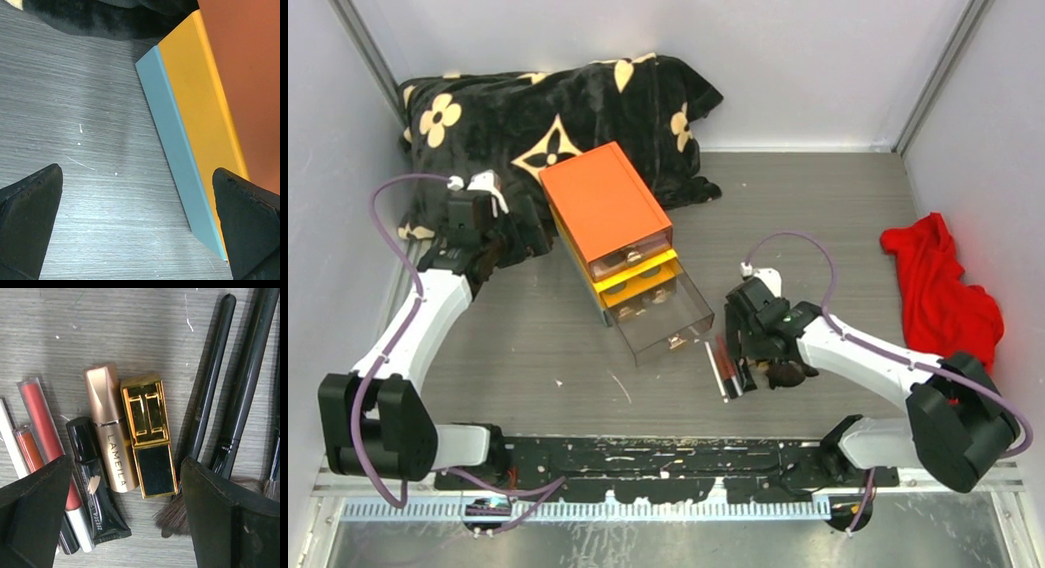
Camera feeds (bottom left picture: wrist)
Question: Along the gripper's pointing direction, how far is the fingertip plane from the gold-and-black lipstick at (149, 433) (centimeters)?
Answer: 1.0 centimeters

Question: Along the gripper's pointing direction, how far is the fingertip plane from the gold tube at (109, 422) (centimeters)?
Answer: 1.5 centimeters

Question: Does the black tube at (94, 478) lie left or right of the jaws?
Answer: left

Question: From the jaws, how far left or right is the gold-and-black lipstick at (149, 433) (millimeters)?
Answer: 15 millimeters right

